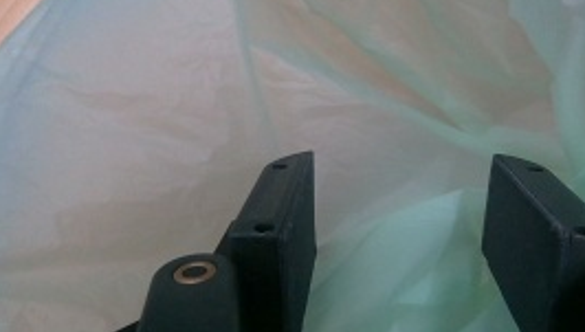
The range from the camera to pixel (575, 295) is seven centimetres.
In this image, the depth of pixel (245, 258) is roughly eight centimetres.
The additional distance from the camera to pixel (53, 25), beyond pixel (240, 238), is twenty-two centimetres.
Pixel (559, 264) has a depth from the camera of seven centimetres.
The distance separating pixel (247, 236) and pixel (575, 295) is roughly five centimetres.
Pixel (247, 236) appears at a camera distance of eight centimetres.
